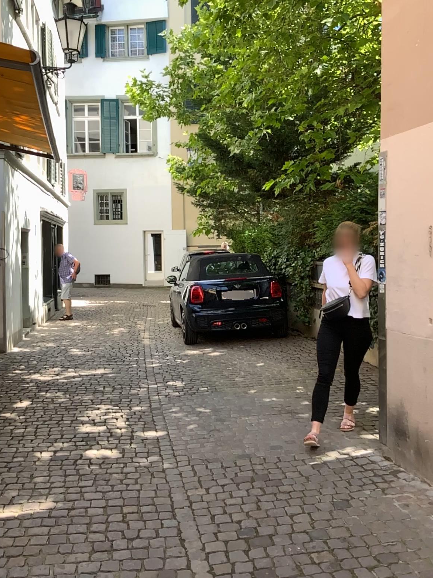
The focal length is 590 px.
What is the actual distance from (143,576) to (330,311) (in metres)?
2.37

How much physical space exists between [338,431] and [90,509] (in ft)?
6.61

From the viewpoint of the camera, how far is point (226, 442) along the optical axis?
14.7 feet

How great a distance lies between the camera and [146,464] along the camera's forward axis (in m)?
4.07

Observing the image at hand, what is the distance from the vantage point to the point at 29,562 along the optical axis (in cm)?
283

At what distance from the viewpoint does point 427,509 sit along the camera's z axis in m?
3.25

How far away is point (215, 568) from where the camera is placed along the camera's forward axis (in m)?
2.78

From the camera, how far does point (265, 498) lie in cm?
349

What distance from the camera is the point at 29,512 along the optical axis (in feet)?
11.0

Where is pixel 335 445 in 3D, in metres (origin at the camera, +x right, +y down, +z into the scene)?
(0.86, 1.12, 4.30)

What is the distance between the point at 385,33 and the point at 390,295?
177 centimetres

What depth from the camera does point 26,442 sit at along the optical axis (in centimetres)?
454

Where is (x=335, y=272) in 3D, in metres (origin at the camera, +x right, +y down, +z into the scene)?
(0.90, -0.12, 4.48)

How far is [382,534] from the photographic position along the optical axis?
9.85 feet

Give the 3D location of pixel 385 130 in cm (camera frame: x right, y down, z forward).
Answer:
(115, -107, 398)
